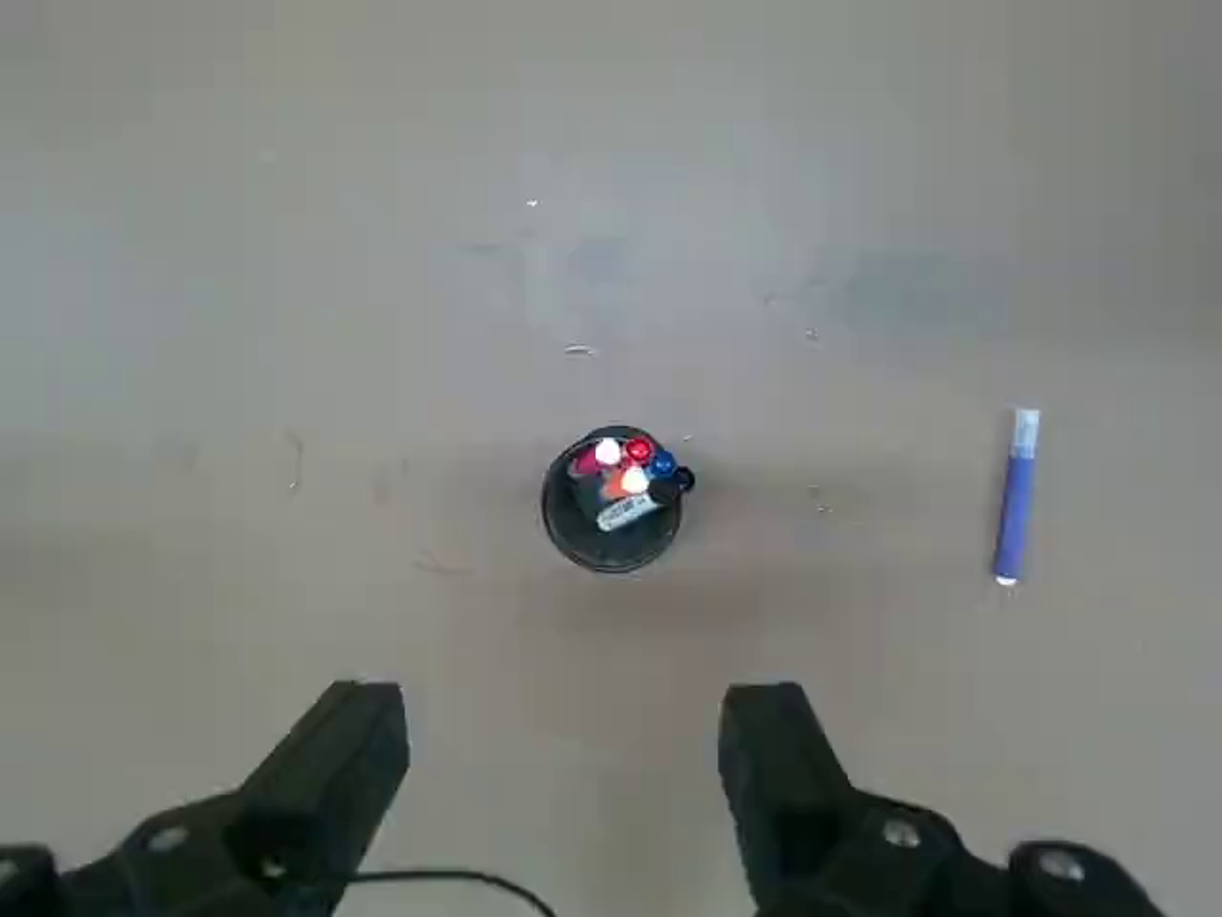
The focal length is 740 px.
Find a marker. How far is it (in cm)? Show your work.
Location: (1020, 469)
Endpoints: (1005, 585), (1029, 409)
Size in the image = sqrt((1029 - 1005)**2 + (585 - 409)**2) = 178 px
Real size ~ 13.4 cm
Distance from the camera = focal length * real size / size in the image = 740 * 13.4 / 178 = 55.7 cm
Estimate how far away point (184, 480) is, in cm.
58.5
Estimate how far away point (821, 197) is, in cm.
52.7
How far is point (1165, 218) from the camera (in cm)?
51.7
